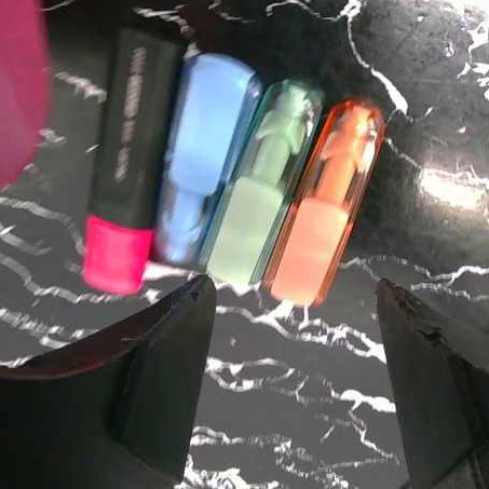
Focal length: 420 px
<question>Need to know: does aligning with the orange highlighter at (328, 203) require a leftward move of the jaws? Return JSON.</question>
<answer>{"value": false}</answer>
<question>How far ahead, along the approach direction, is the orange highlighter at (328, 203) from the gripper fingers, in mm? Return JSON.</question>
<answer>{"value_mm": 28}</answer>
